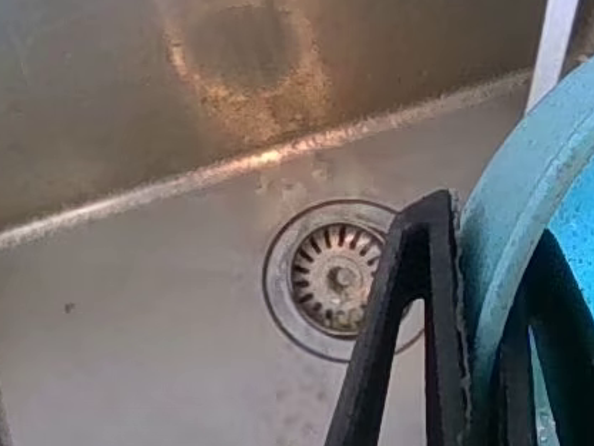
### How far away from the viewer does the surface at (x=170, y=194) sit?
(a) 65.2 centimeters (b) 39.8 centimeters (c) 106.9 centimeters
a

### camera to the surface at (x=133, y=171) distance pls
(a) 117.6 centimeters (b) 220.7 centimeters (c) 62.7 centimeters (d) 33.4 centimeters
c

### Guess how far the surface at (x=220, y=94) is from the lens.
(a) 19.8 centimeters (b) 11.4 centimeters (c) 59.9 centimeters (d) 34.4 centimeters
c

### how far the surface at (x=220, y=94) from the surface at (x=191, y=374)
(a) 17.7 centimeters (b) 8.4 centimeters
a

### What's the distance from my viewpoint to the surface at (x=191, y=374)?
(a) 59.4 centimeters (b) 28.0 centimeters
a

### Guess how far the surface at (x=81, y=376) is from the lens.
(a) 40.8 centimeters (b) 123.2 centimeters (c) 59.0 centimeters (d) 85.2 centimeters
c

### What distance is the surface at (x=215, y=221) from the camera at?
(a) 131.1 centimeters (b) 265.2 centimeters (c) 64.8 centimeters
c

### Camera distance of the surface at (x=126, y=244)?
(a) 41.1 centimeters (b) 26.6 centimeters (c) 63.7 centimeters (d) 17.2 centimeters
c

